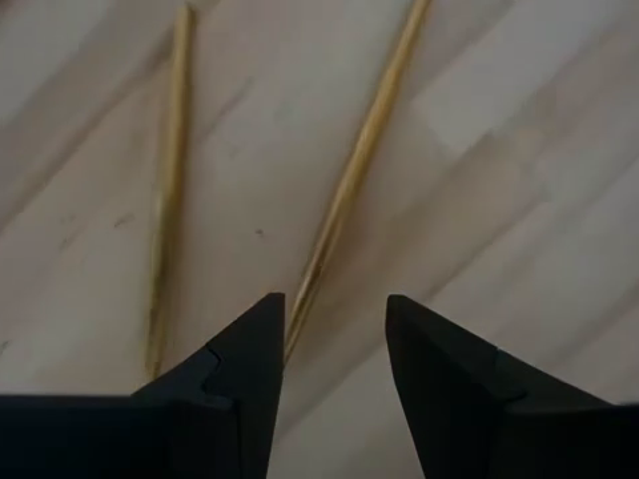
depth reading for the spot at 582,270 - 12.7 centimeters
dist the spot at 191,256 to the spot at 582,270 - 11.5 centimeters
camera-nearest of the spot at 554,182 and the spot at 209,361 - the spot at 209,361
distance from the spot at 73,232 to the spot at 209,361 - 8.8 centimeters
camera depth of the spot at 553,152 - 12.6 centimeters
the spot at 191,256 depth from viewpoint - 12.9 centimeters
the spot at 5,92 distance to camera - 12.9 centimeters
